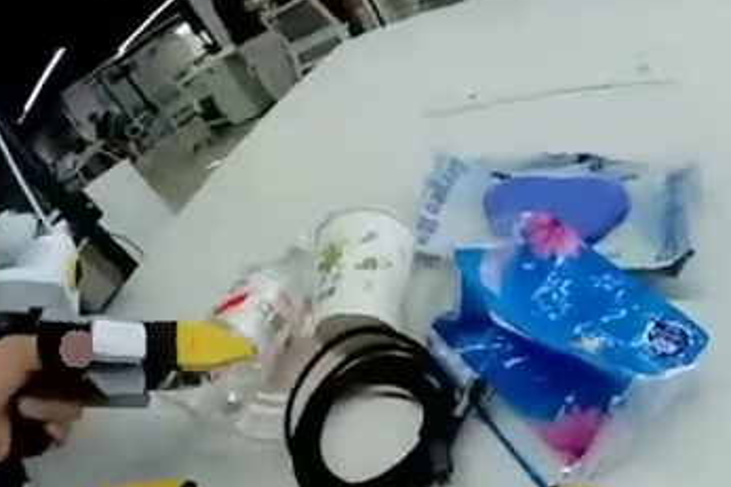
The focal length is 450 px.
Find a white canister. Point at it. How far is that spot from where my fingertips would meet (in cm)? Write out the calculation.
Where the fingertips would meet: at (404, 475), depth ≈ 12.8 cm
White canister: at (361, 245), depth ≈ 27.5 cm
Ahead = object depth − fingertip depth = 27.5 − 12.8 = 14.7 cm
Right of the fingertips ≈ -1.5 cm
Down from the fingertips ≈ -8.5 cm
Distance = √(ahead² + right² + down²) = √(14.7² + (-1.5)² + (-8.5)²) = 17.0 cm
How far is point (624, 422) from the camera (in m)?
0.157
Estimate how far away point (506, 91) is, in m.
0.451
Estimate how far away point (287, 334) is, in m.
0.298
